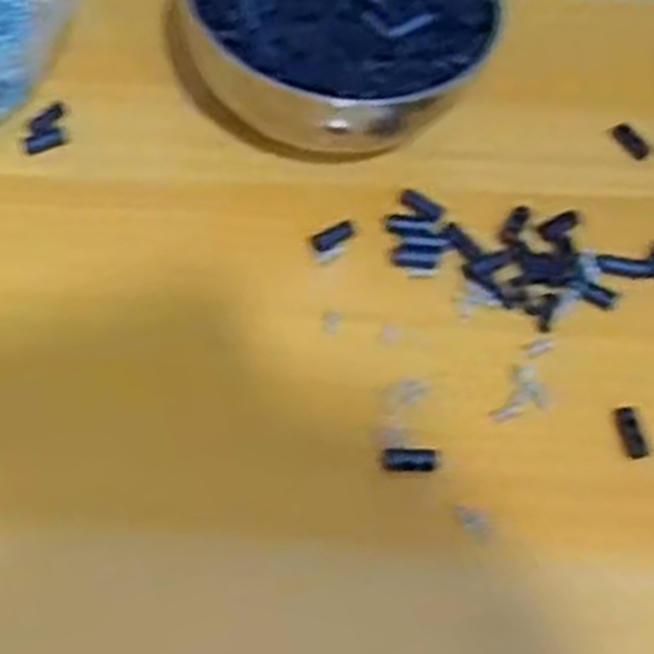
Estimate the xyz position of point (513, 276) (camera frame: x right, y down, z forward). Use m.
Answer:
(0.072, -0.019, 0.451)

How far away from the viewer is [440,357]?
42.2 centimetres

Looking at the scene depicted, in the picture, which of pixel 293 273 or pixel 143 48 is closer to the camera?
pixel 293 273

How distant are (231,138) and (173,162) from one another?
2.8 cm

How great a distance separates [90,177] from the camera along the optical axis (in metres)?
0.443

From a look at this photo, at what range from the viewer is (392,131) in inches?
18.24

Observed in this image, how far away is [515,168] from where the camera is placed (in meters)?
0.491

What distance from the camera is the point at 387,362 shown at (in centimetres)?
41.5

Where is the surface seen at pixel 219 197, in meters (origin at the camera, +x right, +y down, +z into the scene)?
(-0.044, -0.052, 0.447)

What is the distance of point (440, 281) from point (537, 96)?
0.371 ft

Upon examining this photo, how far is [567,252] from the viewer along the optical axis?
0.458 meters

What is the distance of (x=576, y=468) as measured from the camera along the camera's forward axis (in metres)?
0.407

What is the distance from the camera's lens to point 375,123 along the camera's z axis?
46.2cm

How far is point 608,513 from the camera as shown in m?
0.399

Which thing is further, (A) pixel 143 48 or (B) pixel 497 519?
(A) pixel 143 48

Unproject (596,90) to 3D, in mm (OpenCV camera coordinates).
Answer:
(115, -103, 510)

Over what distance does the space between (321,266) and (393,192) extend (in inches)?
2.09

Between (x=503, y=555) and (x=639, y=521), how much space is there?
2.03 inches

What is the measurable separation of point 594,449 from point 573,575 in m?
0.050

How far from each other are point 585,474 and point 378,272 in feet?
0.350
